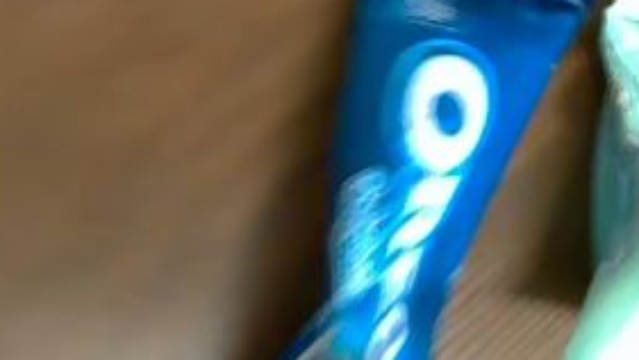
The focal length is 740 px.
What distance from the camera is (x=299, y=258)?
23.2cm

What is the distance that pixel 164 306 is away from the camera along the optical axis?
0.223 meters

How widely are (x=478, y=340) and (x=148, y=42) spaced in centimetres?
14.2

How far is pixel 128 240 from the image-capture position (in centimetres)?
21.7

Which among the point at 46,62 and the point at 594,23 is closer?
the point at 46,62

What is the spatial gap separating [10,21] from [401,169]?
117 mm

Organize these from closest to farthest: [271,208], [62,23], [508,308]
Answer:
[62,23], [271,208], [508,308]

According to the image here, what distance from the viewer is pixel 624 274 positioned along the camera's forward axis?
216 mm

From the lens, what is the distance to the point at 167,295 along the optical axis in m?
0.223

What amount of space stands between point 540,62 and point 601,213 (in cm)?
5.1

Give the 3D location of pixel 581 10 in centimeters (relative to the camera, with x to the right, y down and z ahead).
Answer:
(7.2, -4.7, 21.8)

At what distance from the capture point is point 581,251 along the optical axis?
0.254 m

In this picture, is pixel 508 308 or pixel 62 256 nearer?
pixel 62 256

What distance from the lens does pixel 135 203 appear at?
216mm

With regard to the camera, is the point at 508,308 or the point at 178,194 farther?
the point at 508,308

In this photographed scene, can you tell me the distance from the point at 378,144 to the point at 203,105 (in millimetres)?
54

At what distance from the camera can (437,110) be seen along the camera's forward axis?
7.94 inches

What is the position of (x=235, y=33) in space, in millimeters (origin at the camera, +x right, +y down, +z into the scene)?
(-25, -43, 218)

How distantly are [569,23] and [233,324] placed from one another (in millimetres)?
131

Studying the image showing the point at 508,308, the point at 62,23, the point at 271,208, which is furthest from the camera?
the point at 508,308

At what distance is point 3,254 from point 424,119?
0.415 feet

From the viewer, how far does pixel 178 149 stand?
0.714ft

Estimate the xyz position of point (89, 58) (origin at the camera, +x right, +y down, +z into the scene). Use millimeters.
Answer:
(-67, -35, 208)
